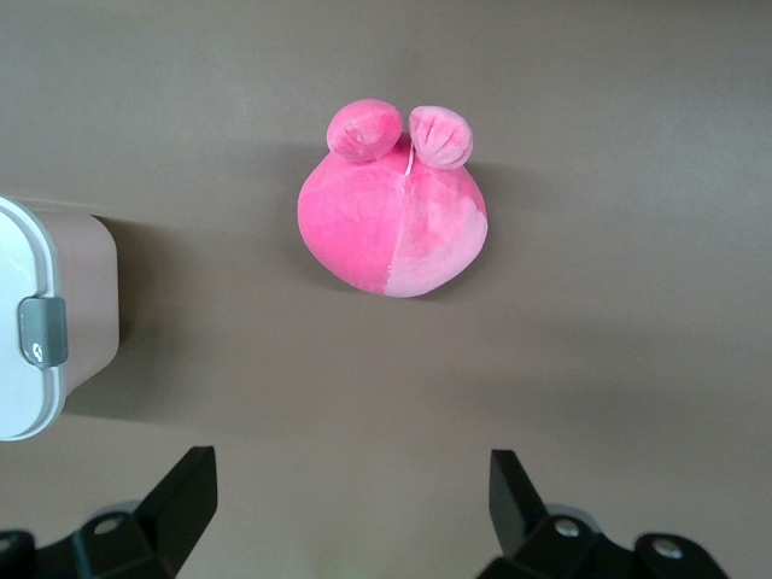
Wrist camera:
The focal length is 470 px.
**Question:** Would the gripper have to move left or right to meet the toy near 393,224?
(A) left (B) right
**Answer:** B

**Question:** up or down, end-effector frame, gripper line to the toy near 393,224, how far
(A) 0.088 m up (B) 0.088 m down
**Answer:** A

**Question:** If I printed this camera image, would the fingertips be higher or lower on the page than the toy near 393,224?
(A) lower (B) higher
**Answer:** A

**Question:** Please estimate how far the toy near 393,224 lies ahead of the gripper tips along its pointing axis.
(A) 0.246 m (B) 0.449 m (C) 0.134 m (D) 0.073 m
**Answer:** A

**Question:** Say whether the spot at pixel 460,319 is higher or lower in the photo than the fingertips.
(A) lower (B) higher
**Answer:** B

